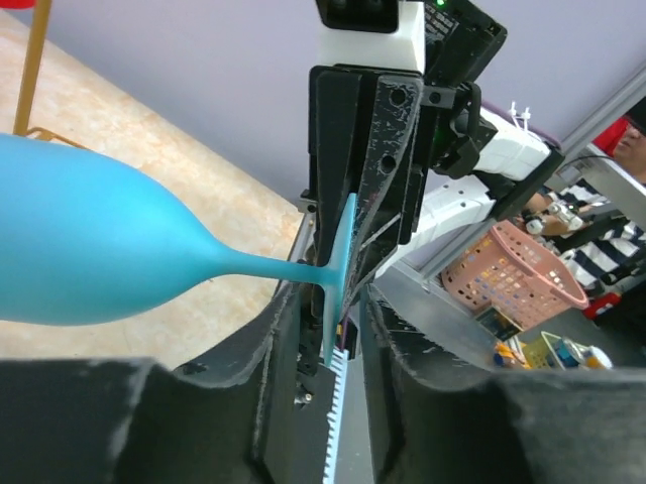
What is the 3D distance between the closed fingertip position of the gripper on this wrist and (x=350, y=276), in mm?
50

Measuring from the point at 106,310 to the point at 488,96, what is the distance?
676 mm

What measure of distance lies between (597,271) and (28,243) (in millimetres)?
1571

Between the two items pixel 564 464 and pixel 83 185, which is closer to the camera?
pixel 564 464

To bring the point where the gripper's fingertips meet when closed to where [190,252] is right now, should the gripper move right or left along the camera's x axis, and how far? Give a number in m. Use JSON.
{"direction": "left", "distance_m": 0.057}

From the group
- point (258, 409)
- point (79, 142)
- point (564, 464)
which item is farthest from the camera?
point (79, 142)

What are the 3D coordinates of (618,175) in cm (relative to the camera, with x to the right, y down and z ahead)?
(63.8, -14.7, 85.7)

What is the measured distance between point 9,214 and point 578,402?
0.169m

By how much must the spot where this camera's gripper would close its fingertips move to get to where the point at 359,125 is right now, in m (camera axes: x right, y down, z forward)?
(0.015, -0.079, 0.053)

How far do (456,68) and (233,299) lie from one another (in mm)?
378

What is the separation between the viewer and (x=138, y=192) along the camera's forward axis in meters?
0.156

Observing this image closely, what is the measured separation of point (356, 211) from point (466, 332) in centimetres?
70.6

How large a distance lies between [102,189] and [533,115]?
2.330ft

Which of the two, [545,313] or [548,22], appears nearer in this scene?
[548,22]

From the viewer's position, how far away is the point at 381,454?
0.263 feet

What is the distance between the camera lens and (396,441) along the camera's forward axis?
0.200ft

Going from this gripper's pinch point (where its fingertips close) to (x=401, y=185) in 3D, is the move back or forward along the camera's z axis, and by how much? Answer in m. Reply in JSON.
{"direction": "forward", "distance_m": 0.069}

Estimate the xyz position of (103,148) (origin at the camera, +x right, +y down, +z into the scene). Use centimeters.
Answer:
(-32.0, -13.4, 55.6)

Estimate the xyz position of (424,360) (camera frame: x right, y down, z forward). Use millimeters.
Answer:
(19, 23, 78)

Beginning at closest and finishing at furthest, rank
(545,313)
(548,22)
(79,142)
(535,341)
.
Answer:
(79,142)
(548,22)
(545,313)
(535,341)

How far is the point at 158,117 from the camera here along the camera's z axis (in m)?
0.690

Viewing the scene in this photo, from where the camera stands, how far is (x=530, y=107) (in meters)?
0.664

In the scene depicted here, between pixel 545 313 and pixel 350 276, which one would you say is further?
pixel 545 313

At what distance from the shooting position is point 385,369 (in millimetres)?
74

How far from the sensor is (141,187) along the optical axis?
0.159 m

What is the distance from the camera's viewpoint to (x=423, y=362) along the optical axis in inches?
3.01

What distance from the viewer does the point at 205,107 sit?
0.727 meters
